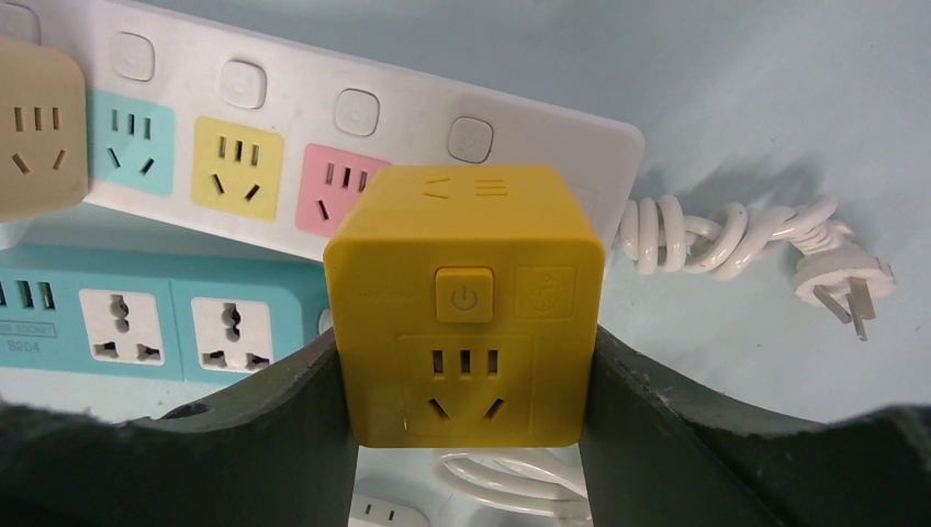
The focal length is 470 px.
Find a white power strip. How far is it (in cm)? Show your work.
Location: (250, 123)
Opposite edges: (279, 249), (327, 51)
Apparent span = √((327 - 279)² + (249 - 51)²) = 204 px
Real span ≈ 7.6 cm
Depth = focal length · real span / apparent span = 470 · 7.6 / 204 = 17.5 cm
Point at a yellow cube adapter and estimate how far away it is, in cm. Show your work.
Location: (463, 257)
Opposite edges: (332, 306), (597, 306)
Apparent span = 597 - 332 = 265 px
Real span ≈ 5.6 cm
Depth = focal length · real span / apparent span = 470 · 5.6 / 265 = 9.9 cm
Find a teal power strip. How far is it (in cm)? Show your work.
Location: (172, 317)
Opposite edges: (157, 378), (165, 254)
Apparent span = √((165 - 157)² + (378 - 254)²) = 124 px
Real span ≈ 5.5 cm
Depth = focal length · real span / apparent span = 470 · 5.5 / 124 = 20.8 cm
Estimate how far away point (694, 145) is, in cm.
19.1
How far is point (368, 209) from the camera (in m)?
0.11
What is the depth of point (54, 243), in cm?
22.4
